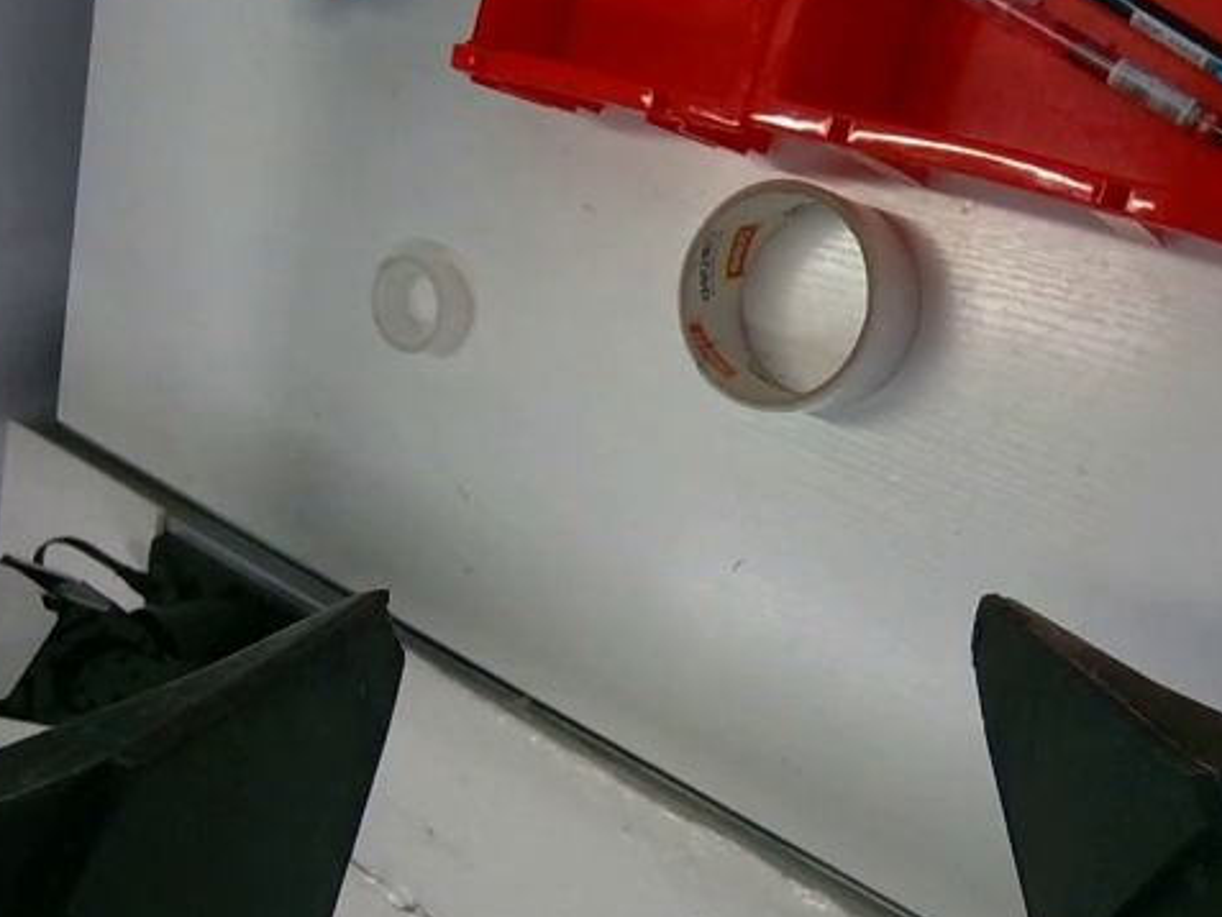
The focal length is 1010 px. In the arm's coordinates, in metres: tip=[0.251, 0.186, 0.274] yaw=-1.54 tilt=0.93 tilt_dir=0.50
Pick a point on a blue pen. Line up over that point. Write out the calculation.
Blue pen: at (1156, 21)
Where the gripper would land: (1072, 500)
Offset right in the image ≈ 0.026 m
Offset up in the image ≈ 0.160 m
Image right, in the arm's axes = (cos(yaw), sin(yaw)) = (cos(-1.54), sin(-1.54)) = (0.031, -1.000)
Image up, in the arm's axes = (-sin(yaw), cos(yaw)) = (1.000, 0.031)
Move = offset right * image right + offset up * image up = 0.026 * (0.031, -1.000) + 0.160 * (1.000, 0.031) = (0.161, -0.021) m
Goal = tip + move = (0.251, 0.186) + (0.161, -0.021) = (0.412, 0.165) m
Distance to move = sqrt(0.161^2 + (-0.021)^2) = 0.162 m
Lined up to begin with (within 0.02 m)? 0.162 >= 0.02, so no
